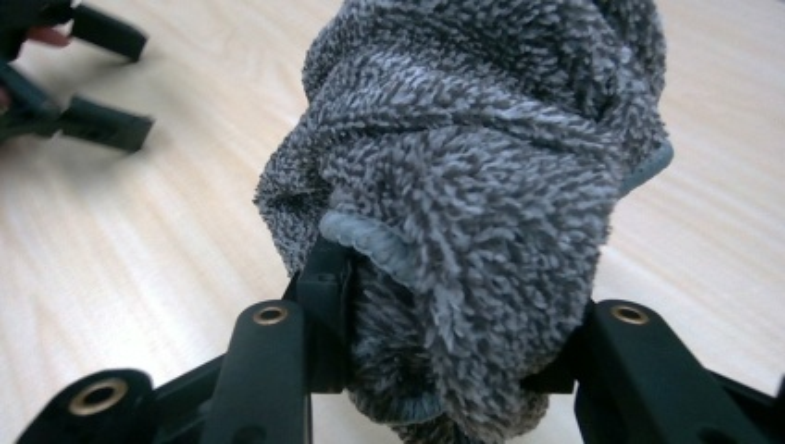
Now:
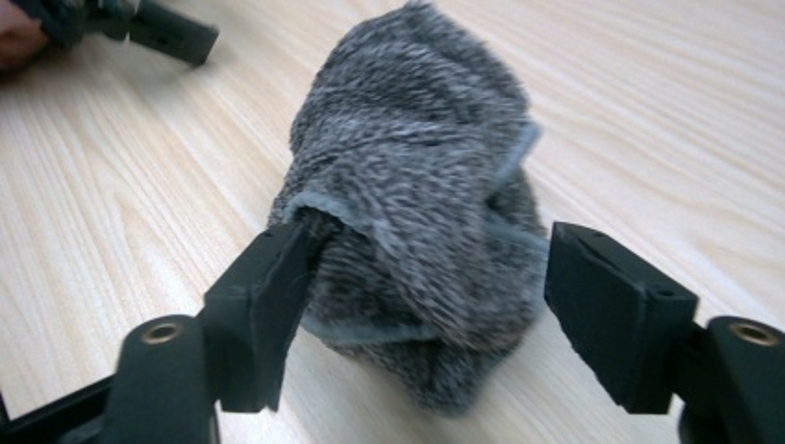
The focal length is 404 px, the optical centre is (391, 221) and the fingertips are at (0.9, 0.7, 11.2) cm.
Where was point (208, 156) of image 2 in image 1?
[132, 252]
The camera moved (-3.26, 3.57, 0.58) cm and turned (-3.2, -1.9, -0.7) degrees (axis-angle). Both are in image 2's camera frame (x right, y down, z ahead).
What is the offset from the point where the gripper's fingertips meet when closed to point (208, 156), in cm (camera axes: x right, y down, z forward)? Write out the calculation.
Same point in image 1: (132, 252)
Lens distortion: small
With the camera's turn undone = (132, 252) rotated by (3.2, 1.9, 0.7) degrees = (151, 226)
Shift in y = 226 - 156 = 70 px
Pixels from centre = 226 - 221 = 5 px
Depth = (focal length · move down - pixels from centre · move ahead) / shift = (404 · 3.57 - 5 · 0.58) / 70 = (1442.28 - 2.9) / 70 = 1439.38 / 70 = 20.6 cm
Right of the camera = (x - centre x) · depth / focal length = (208 - 391) · 20.6 / 404 = -9.3 cm
Down from the camera = (y - centre y) · depth / focal length = (156 - 221) · 20.6 / 404 = -3.3 cm
Offset = (right, down, depth) - fingertips = (-9.3, -3.3, 20.6) - (0.9, 0.7, 11.2) = (-10.2, -4.0, 9.4) cm
Between the fingers? no
